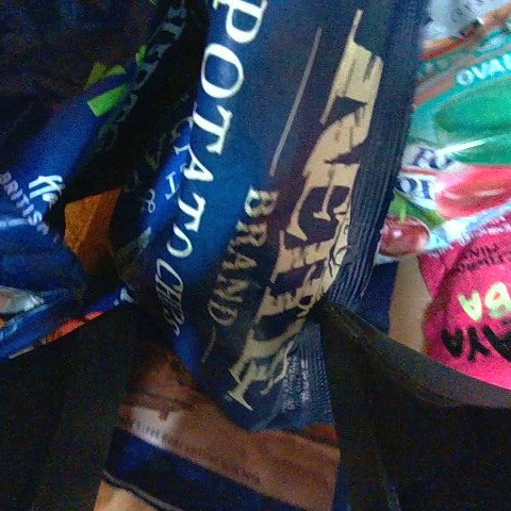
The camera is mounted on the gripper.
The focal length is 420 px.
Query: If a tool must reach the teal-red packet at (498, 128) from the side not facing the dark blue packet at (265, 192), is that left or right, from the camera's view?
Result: right
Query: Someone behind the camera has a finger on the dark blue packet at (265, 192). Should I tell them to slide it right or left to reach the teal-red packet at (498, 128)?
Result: right
